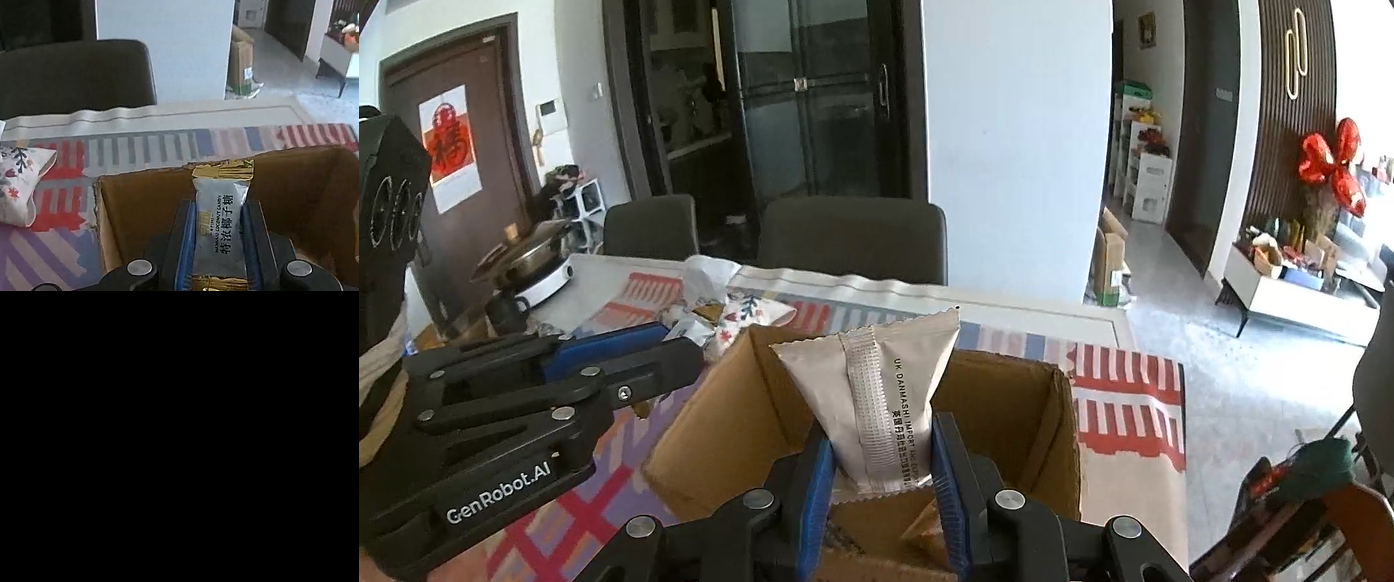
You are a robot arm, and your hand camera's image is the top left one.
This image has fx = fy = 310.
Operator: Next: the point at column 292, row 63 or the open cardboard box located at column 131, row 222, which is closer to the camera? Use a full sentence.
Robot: Comparing how far the point at column 292, row 63 and the open cardboard box located at column 131, row 222 are from the camera, the nearer is the open cardboard box located at column 131, row 222.
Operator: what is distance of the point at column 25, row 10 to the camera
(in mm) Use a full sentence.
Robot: The distance between the lens and the point at column 25, row 10 is 1198 mm.
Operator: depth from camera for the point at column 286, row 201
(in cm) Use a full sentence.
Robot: Seen from the camera, the point at column 286, row 201 lies at a depth of 30.3 cm.
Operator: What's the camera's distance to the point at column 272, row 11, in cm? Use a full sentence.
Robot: The camera sees the point at column 272, row 11 at a depth of 316.6 cm.
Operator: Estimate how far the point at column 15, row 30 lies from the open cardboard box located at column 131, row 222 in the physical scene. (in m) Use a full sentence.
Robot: Taking depth into account, the open cardboard box located at column 131, row 222 and the point at column 15, row 30 are 1.357 m apart.
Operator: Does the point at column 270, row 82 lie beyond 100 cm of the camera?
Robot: yep
